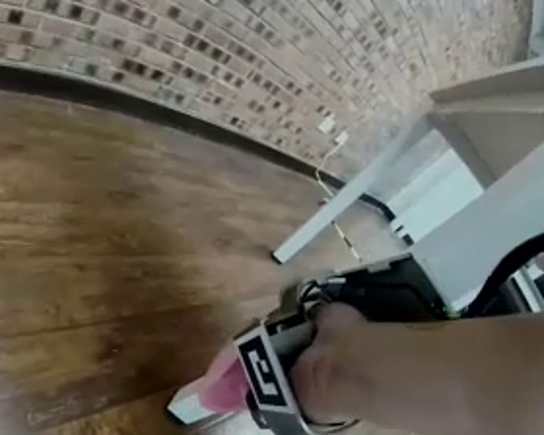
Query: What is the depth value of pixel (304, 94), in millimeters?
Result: From where the picture was taken, pixel (304, 94) is about 1639mm away.
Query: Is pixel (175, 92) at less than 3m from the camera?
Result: Yes.
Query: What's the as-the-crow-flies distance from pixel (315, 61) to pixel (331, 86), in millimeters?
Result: The distance separating pixel (315, 61) and pixel (331, 86) is roughly 236mm.
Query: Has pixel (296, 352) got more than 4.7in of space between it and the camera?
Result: Yes.
